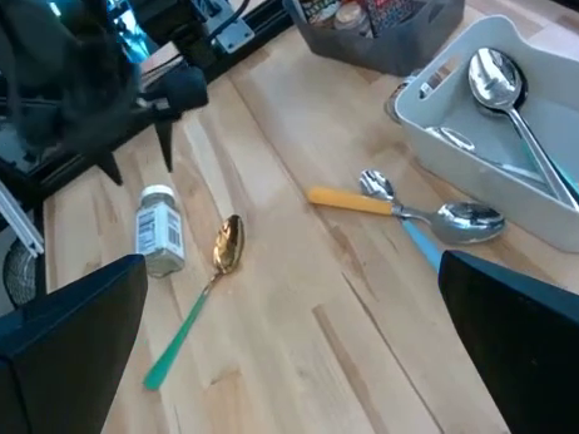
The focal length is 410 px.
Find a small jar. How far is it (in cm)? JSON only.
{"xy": [159, 233], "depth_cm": 47.3}
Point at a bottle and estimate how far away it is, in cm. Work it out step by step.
Position in the image: (321, 9)
Opposite edges: (296, 5), (339, 5)
Size in the image = 339 - 296 = 43 px
Real size ~ 5.3 cm
Depth = focal length * real size / size in the image = 410 * 5.3 / 43 = 50.5 cm
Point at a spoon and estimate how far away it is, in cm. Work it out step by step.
Position in the image: (229, 243)
Opposite edges: (157, 389), (241, 221)
Size in the image = sqrt((241 - 157)**2 + (389 - 221)**2) = 188 px
Real size ~ 19.4 cm
Depth = focal length * real size / size in the image = 410 * 19.4 / 188 = 42.3 cm
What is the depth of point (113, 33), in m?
0.361
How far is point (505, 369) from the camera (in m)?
0.084
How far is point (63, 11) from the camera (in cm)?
29.4
